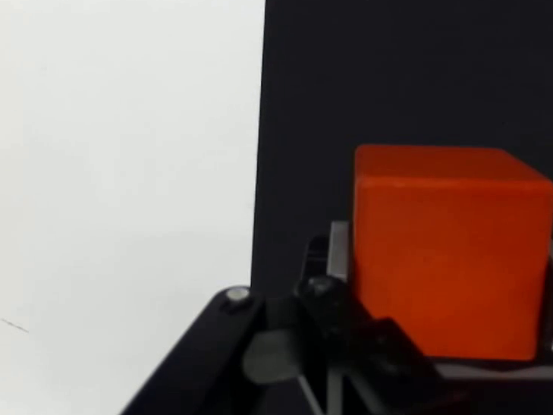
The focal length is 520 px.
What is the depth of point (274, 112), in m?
0.305
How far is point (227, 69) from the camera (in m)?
0.303
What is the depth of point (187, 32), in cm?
30.2
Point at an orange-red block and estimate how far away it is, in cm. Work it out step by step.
Location: (454, 202)
Edge pixels: (353, 248), (546, 255)
Apparent size = sqrt((546 - 353)^2 + (255 - 248)^2) = 193 px
Real size ≈ 5.2 cm
Depth = focal length * real size / apparent size = 520 * 5.2 / 193 = 14.0 cm
